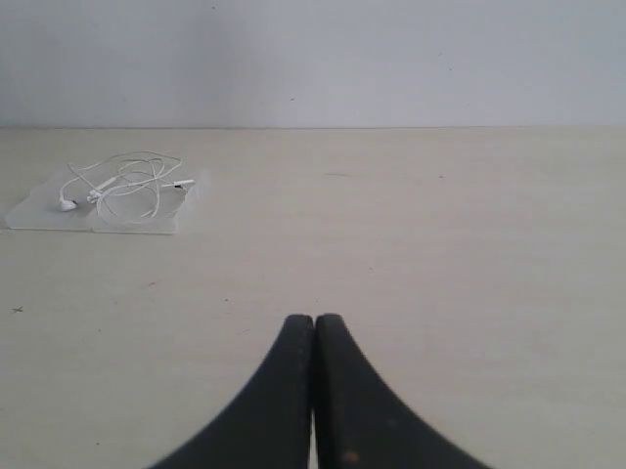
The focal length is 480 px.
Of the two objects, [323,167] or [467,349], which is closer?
[467,349]

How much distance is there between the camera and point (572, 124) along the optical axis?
67.6 cm

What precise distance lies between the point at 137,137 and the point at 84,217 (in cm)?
21.6

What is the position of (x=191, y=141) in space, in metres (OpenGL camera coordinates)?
(-0.171, 0.107, -0.689)

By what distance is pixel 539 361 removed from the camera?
342 mm

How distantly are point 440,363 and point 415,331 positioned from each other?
3.3 centimetres

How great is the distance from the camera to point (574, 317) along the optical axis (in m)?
0.375

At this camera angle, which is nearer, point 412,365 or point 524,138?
point 412,365

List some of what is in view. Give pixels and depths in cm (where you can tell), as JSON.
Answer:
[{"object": "cable", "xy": [127, 186]}, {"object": "case", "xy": [38, 216], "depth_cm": 52.7}]

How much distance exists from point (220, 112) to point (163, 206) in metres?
0.237

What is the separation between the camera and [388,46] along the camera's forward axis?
638 mm

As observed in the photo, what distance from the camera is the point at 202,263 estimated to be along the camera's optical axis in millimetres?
450

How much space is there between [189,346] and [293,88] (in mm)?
432

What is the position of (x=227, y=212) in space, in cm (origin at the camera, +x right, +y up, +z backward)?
(-9.1, 0.4, -52.4)

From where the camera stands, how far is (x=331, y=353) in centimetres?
9.5

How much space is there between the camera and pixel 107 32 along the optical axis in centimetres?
66.8

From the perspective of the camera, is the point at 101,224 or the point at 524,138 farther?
the point at 524,138

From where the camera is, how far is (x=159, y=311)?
39.9 cm
